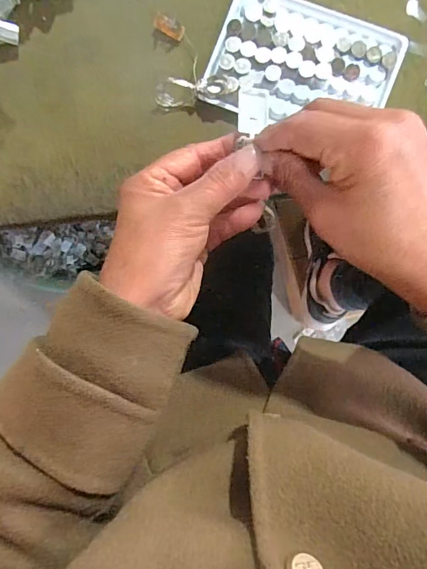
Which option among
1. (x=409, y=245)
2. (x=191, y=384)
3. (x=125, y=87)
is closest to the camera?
(x=409, y=245)

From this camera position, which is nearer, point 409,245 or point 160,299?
point 409,245

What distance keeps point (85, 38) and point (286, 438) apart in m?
0.313

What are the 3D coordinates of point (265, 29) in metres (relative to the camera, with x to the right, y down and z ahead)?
(0.037, -0.183, 0.306)

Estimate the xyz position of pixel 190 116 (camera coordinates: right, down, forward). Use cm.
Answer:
(-1.7, -12.4, 31.5)

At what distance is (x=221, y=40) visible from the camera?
1.009 feet

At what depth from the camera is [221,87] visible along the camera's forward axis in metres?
0.303

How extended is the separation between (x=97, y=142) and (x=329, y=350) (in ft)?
0.868

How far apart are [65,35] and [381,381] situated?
0.370 m

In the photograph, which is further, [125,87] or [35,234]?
[35,234]

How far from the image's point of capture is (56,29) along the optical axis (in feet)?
1.051

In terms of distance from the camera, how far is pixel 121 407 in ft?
0.766

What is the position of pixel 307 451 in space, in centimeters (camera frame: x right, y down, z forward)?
(4.6, 8.1, 20.5)

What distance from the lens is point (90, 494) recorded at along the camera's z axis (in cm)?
23.6

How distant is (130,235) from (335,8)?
0.780 ft

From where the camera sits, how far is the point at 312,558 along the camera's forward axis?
0.173 meters

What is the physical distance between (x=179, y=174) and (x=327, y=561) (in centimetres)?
21.7

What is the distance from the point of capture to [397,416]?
35.0cm

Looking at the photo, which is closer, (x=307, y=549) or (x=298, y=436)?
(x=307, y=549)

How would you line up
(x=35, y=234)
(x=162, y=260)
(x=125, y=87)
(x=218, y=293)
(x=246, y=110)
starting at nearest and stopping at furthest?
(x=162, y=260), (x=246, y=110), (x=125, y=87), (x=218, y=293), (x=35, y=234)

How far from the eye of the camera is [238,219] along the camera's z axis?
0.897 ft

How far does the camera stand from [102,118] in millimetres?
318

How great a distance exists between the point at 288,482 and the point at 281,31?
29.5cm
